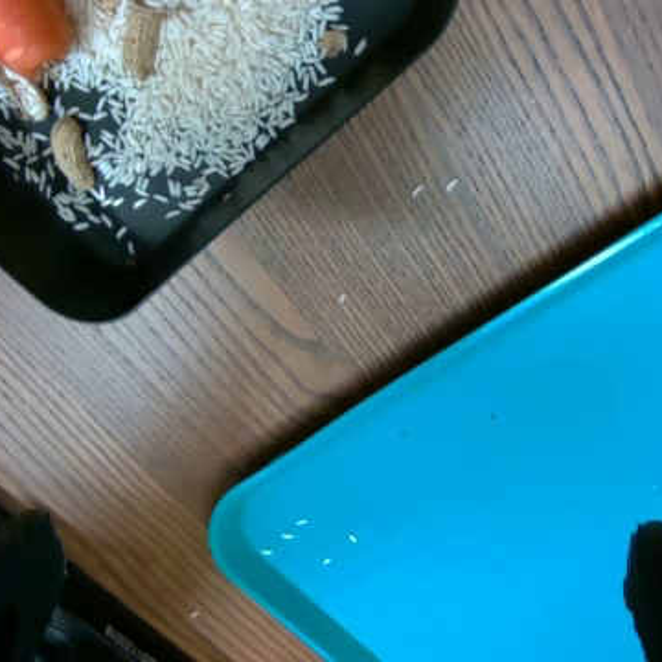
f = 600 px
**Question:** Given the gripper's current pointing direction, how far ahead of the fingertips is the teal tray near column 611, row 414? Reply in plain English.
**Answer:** Projected onto the approach axis, the distance from the fingertips to the teal tray near column 611, row 414 comes to 6.6 in.

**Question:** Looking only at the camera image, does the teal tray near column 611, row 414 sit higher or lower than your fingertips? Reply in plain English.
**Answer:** In the camera image, the teal tray near column 611, row 414 appears higher than the fingertips.

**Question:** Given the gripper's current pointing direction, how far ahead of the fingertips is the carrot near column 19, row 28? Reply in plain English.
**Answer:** Projected onto the approach axis, the distance from the fingertips to the carrot near column 19, row 28 comes to 5.4 in.

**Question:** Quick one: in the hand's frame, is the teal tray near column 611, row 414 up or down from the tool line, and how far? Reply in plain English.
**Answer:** The TCP, moving up or down in the tool frame to center on the teal tray near column 611, row 414, needs to go 3.5 in down.

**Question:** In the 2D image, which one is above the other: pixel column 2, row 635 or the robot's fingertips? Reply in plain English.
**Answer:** The robot's fingertips appear above pixel column 2, row 635 in the 2D image.

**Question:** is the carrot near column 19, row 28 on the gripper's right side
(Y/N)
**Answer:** N

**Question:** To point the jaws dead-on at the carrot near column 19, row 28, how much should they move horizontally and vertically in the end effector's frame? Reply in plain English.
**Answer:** The in-plane displacement from the gripper axis to the carrot near column 19, row 28 amounts to 4.0 in left and 3.0 in up.

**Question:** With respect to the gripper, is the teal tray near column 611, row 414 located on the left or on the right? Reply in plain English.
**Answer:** To center on the teal tray near column 611, row 414, the arm must translate right.

